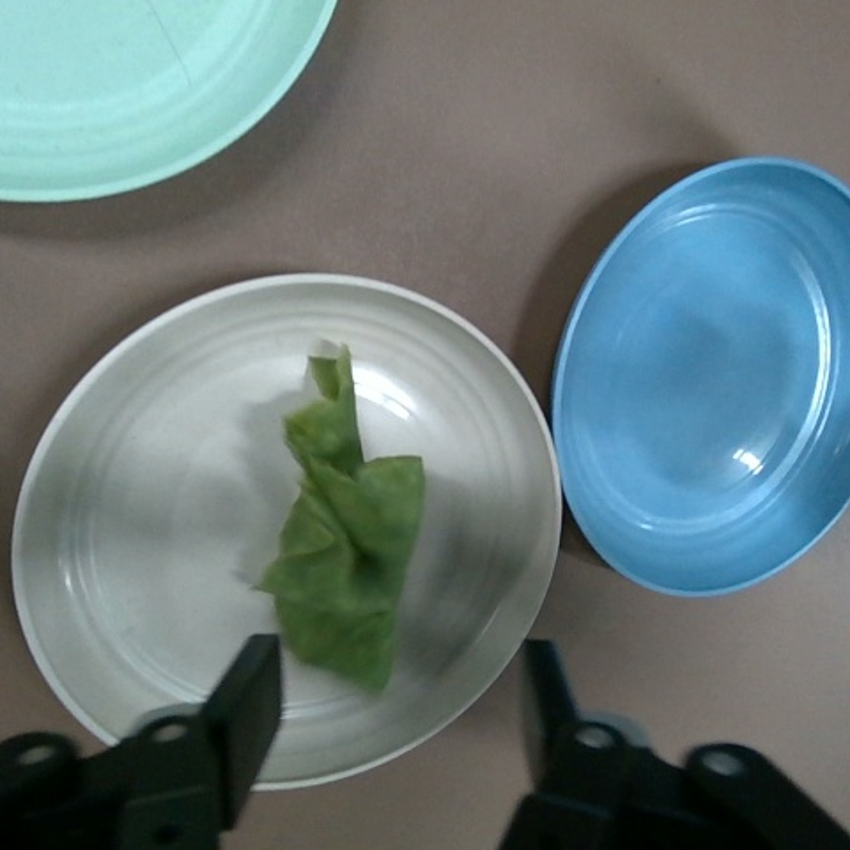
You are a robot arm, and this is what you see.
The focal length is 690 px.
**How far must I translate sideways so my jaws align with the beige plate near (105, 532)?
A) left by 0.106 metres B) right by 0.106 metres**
A)

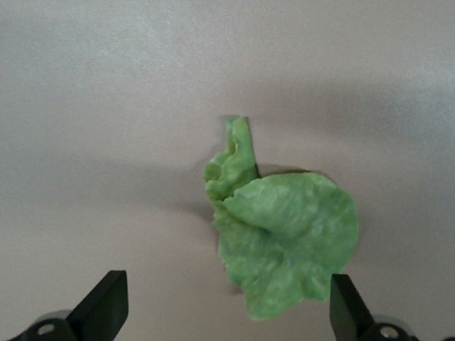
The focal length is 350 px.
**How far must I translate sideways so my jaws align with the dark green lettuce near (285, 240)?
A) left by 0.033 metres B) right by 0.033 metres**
B)

